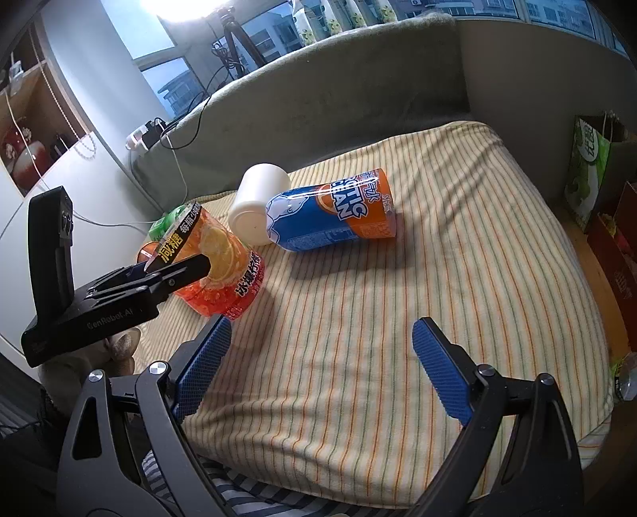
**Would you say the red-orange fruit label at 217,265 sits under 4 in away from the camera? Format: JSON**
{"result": false}

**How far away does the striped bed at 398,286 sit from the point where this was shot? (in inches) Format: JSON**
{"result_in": 7.3}

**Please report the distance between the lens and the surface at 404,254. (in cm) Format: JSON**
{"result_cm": 20.4}

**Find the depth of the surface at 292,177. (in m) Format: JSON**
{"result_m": 0.386}

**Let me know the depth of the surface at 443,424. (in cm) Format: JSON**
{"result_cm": 10.6}

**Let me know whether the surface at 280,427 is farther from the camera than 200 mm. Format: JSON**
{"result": false}

